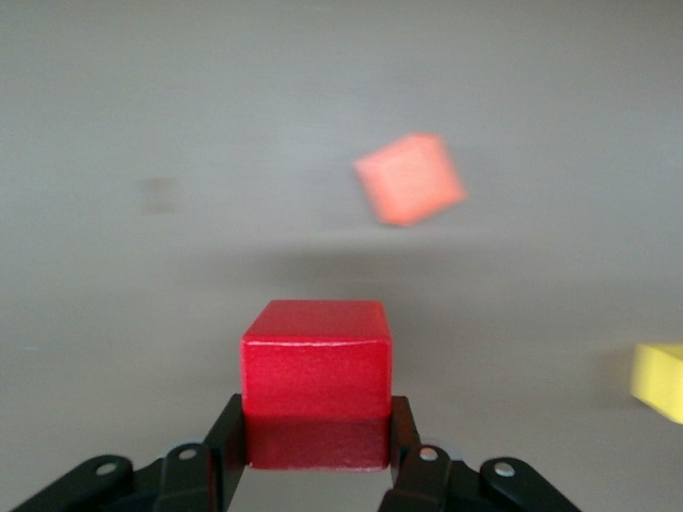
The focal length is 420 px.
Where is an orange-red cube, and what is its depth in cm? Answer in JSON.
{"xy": [411, 178], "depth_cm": 28.9}
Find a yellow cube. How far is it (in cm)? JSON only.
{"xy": [657, 381], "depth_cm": 34.3}
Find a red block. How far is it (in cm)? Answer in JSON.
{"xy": [316, 384], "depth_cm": 13.8}
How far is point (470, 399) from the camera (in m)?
0.364
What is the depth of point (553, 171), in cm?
33.6
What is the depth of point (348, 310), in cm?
17.0
